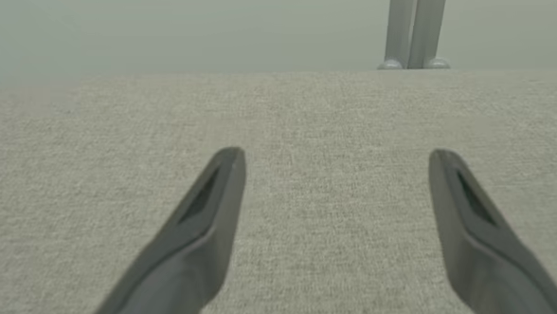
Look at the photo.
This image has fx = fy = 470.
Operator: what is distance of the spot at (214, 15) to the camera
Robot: 23.8 in
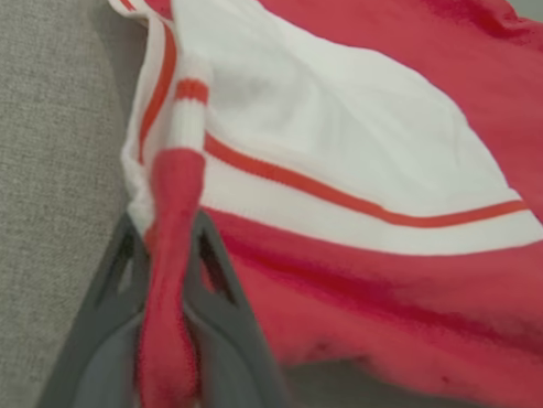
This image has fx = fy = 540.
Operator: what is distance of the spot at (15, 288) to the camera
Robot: 5.0 in
